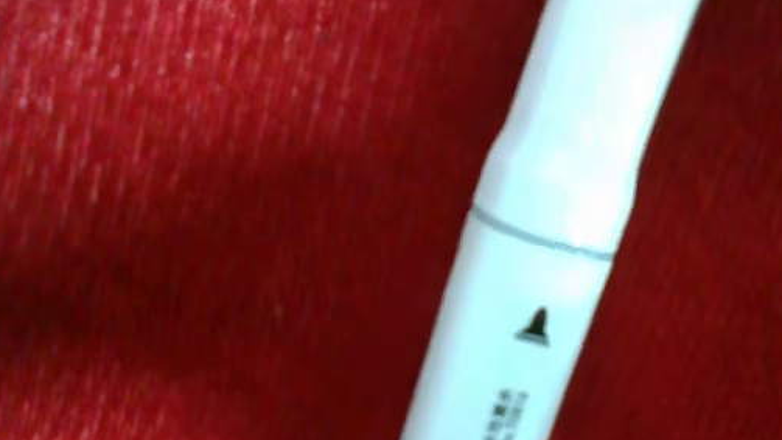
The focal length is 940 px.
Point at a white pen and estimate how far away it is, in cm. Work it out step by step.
Pixel: (554, 196)
Edges: (444, 293), (583, 340)
Apparent size = √((583 − 444)² + (340 − 293)²) = 147 px
Physical size ≈ 1.7 cm
Depth = focal length × physical size / apparent size = 940 × 1.7 / 147 = 10.9 cm
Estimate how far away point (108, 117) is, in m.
0.109
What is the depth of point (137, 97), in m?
0.108
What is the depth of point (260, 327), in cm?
11.7
